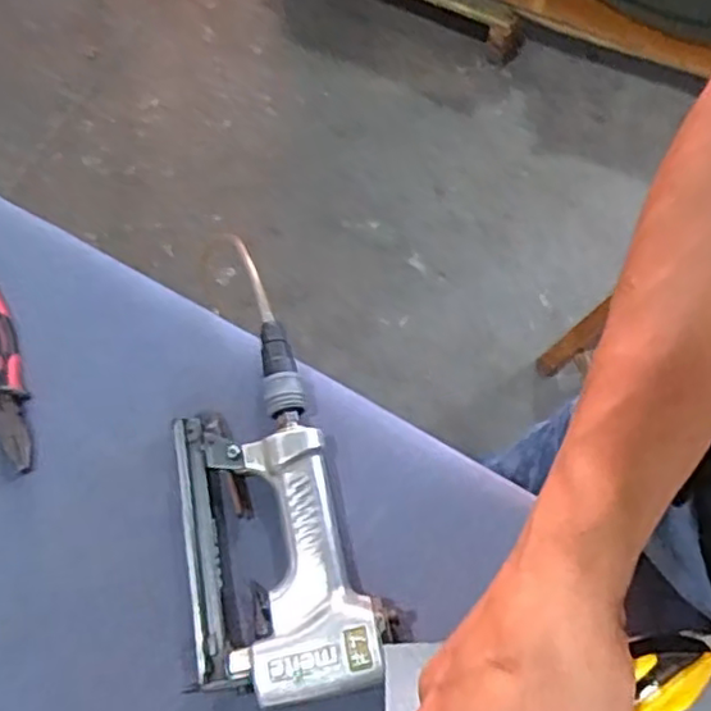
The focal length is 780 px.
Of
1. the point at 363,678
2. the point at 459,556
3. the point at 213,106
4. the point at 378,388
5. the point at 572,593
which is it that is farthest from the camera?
the point at 213,106

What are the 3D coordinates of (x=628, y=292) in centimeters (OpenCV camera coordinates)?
(10.5, -2.4, 29.7)

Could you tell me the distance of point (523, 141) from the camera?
5.131 ft

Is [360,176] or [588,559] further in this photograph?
[360,176]

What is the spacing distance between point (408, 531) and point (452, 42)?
131.2 cm

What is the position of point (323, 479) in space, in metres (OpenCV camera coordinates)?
(-0.021, 0.083, 0.518)

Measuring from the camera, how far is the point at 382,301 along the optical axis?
138.8cm

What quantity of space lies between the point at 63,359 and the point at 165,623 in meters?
0.211

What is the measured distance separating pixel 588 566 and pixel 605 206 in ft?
4.265

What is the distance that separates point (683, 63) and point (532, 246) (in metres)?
0.435

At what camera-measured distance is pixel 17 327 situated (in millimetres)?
589

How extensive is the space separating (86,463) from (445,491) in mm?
252

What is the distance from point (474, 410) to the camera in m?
1.353

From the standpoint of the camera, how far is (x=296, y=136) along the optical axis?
1.579m

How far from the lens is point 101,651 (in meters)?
0.497

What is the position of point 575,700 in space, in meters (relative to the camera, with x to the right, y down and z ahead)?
(0.072, 0.112, 0.252)

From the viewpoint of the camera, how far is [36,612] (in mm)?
509

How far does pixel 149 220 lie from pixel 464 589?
1.139m

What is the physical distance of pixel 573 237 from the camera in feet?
4.727

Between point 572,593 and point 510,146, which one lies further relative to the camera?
point 510,146

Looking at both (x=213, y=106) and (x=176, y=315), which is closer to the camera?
(x=176, y=315)

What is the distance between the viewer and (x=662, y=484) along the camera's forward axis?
28.0 centimetres

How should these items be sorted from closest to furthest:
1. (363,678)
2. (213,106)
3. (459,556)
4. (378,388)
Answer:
1. (363,678)
2. (459,556)
3. (378,388)
4. (213,106)
